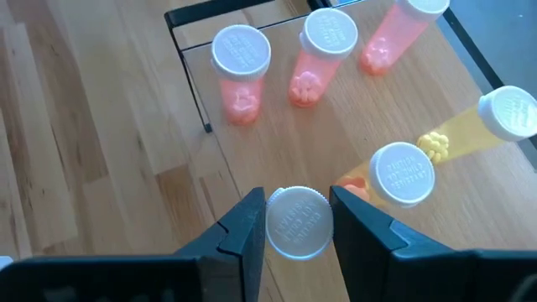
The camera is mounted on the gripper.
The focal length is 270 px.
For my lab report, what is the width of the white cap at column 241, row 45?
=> Close to 0.026 meters.
